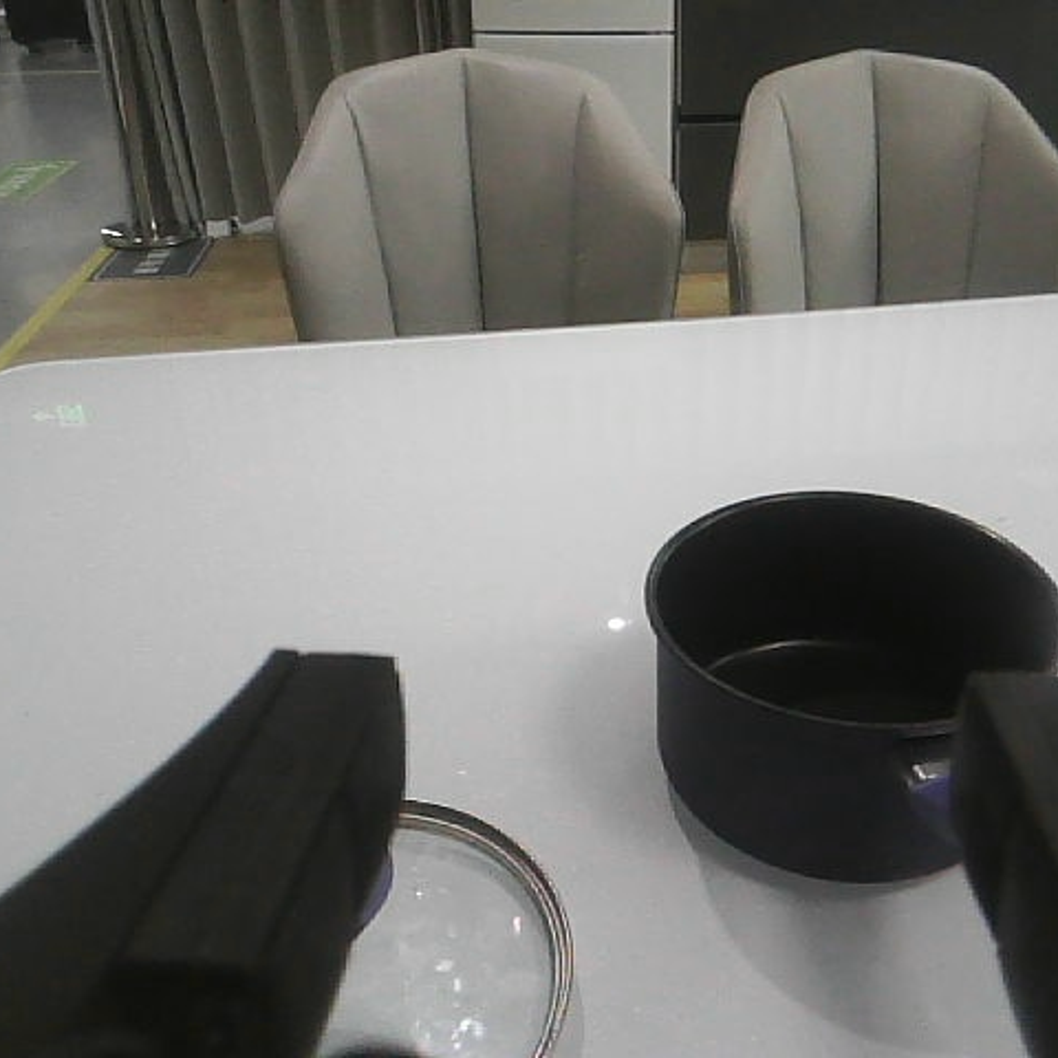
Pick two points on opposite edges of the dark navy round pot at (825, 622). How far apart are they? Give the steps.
Physical span ≈ 17.6 cm
Edges: (734, 845), (915, 502)
Span in the image = √((915 - 734)² + (845 - 502)²) = 388 px
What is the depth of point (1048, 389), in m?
0.856
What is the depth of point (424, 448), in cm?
75.6
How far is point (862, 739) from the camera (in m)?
0.378
